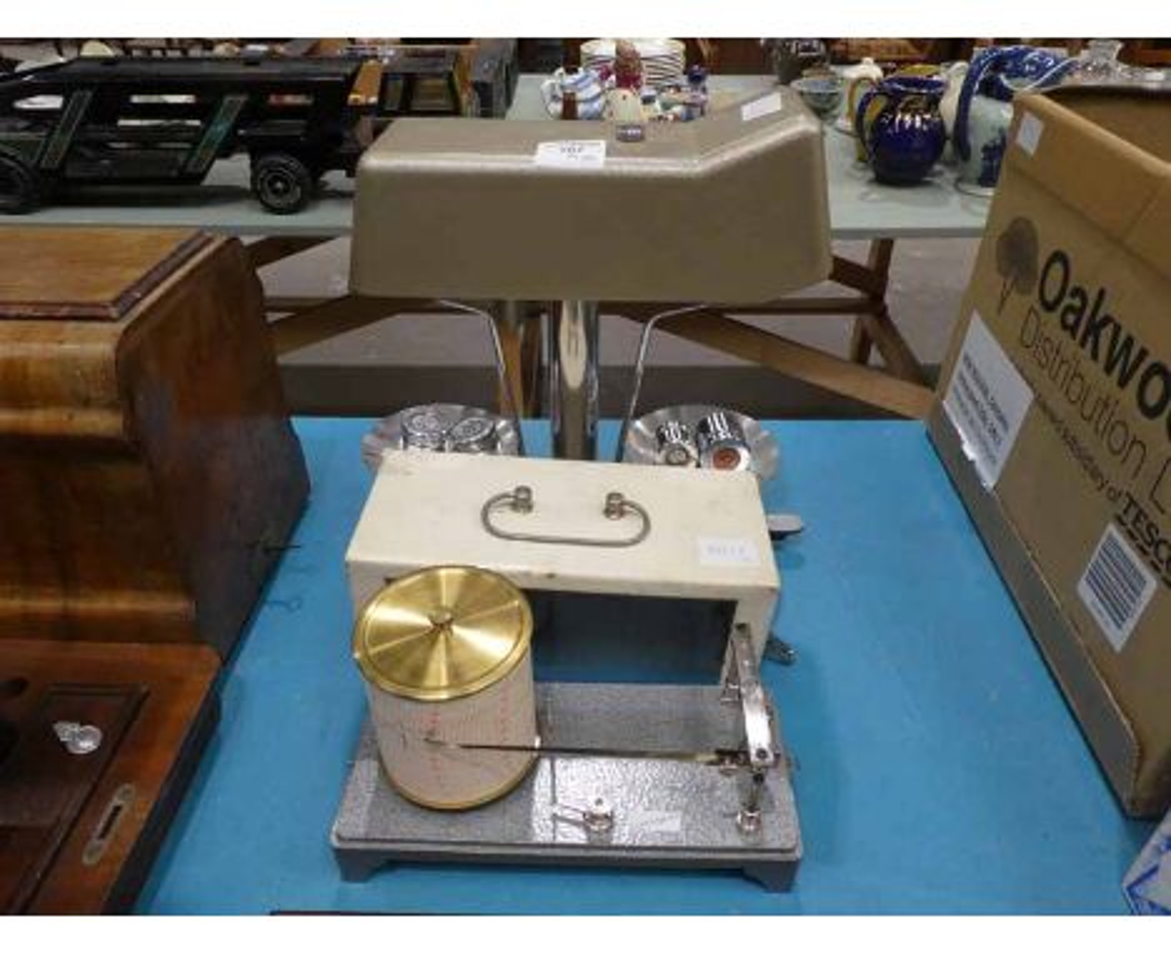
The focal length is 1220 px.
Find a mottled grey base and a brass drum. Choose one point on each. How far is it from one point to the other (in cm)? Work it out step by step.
Mottled grey base: at (631, 789), depth ≈ 66.5 cm
Brass drum: at (449, 684), depth ≈ 59.0 cm
Offset across the image ≈ 11.4 cm
Depth offset = 66.5 - 59.0 = 7.5 cm
Straight-line distance = sqrt(offset across the image^2 + depth offset^2) = sqrt(11.4^2 + 7.5^2) = 13.6 cm
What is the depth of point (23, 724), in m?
0.67
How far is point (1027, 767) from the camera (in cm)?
70.6
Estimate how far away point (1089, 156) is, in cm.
73.3
